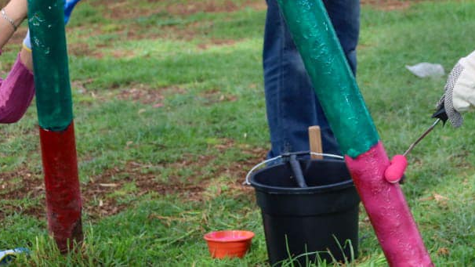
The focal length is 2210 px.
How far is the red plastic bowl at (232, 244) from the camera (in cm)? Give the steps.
Edges: (203, 238), (254, 234)
Physical span ≈ 15.1 cm
Span in the image = √((254 - 203)² + (238 - 234)²) = 51 px
Distance = focal length × physical span / span in the image = 2210 × 15.1 / 51 = 654.3 cm
